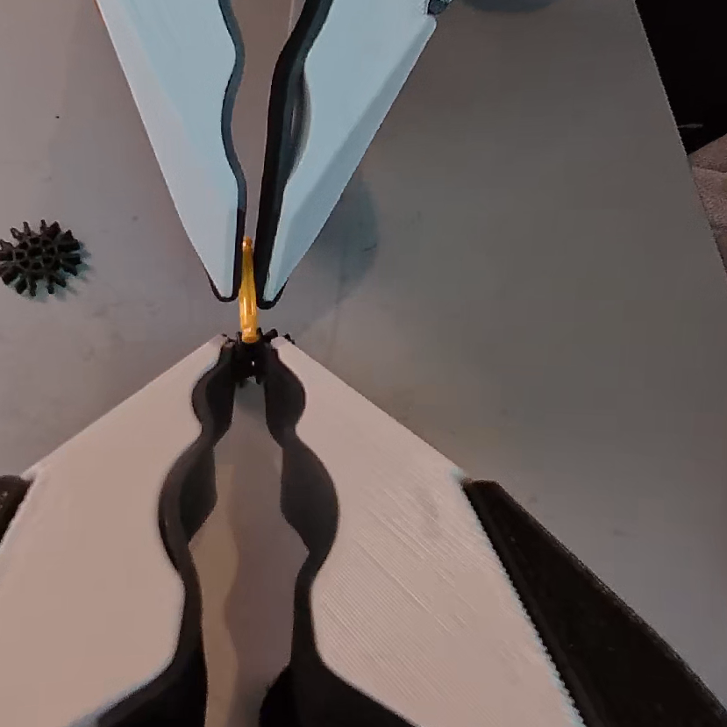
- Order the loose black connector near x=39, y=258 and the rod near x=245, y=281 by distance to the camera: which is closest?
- The rod is nearer the lens.
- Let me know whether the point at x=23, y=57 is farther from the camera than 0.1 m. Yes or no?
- Yes
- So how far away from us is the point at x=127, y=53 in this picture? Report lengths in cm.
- Roughly 12.9 cm from the viewpoint.
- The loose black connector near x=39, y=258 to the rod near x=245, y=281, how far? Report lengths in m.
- Straight line: 0.068 m.
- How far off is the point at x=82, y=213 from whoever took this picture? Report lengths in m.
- 0.196 m.
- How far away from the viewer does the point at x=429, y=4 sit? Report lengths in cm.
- Approximately 13.9 cm.
